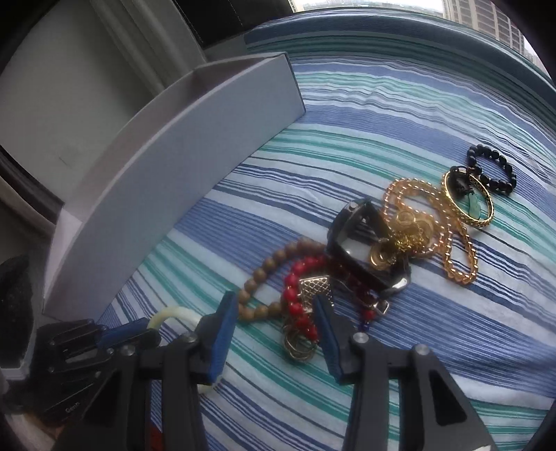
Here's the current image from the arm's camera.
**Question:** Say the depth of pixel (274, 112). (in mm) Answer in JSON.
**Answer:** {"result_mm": 243}

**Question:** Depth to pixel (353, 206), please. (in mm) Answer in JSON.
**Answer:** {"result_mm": 141}

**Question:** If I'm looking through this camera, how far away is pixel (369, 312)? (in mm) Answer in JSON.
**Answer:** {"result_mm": 132}

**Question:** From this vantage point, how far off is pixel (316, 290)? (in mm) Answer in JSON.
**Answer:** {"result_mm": 139}

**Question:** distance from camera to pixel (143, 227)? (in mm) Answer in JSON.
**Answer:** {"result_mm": 221}

